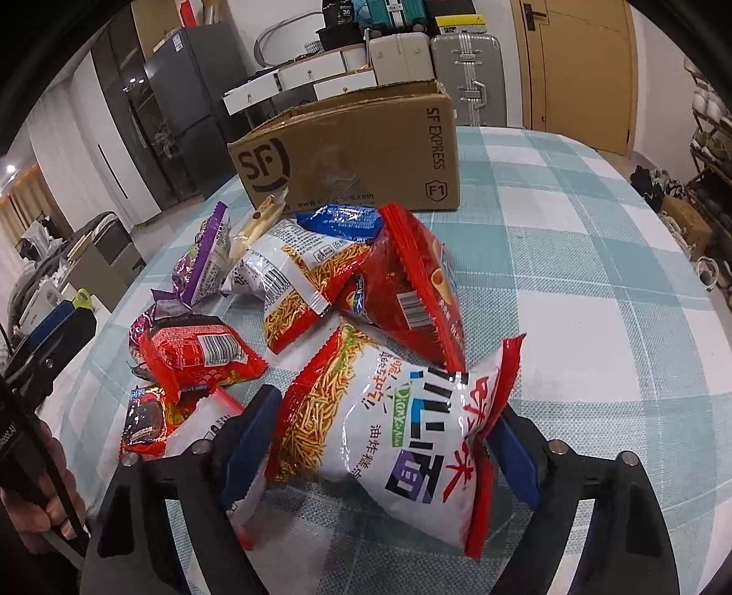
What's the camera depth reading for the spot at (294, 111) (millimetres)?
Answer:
308 millimetres
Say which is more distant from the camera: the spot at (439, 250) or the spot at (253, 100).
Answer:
the spot at (253, 100)
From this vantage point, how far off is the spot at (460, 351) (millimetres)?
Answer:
138 millimetres
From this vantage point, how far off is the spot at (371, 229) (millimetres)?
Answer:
177 millimetres
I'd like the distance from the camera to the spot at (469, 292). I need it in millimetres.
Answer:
186 millimetres
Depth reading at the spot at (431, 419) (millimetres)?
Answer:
88 millimetres
